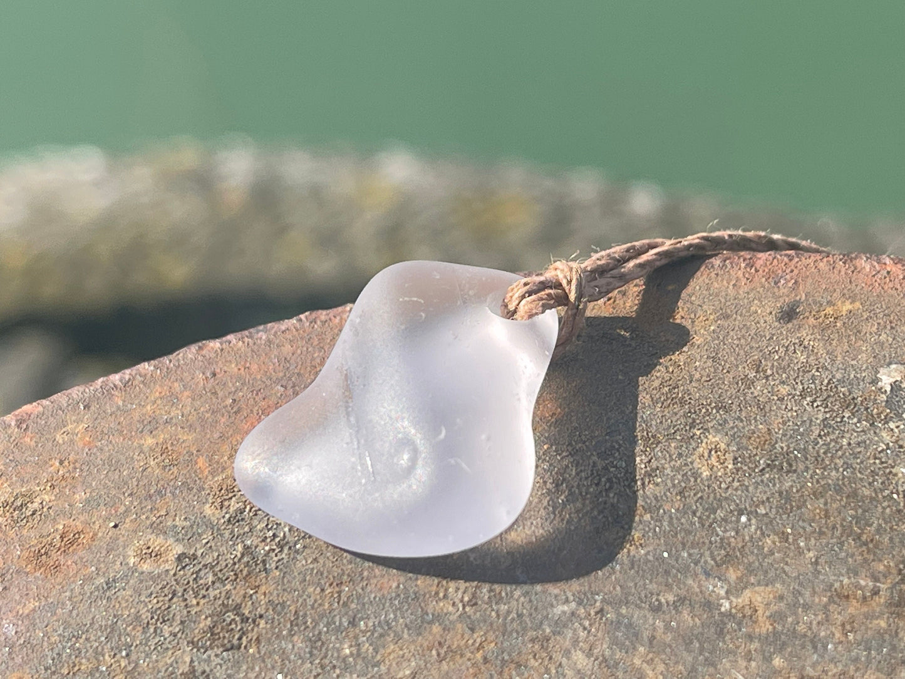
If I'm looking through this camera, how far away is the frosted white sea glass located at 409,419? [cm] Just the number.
9.8
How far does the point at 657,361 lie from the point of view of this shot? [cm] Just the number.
10.9
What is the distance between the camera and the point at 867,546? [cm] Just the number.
9.4
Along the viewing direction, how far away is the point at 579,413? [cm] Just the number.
10.5
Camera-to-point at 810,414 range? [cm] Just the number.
10.2
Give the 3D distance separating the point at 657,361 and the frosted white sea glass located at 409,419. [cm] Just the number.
2.5
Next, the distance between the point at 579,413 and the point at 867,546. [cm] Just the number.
2.6
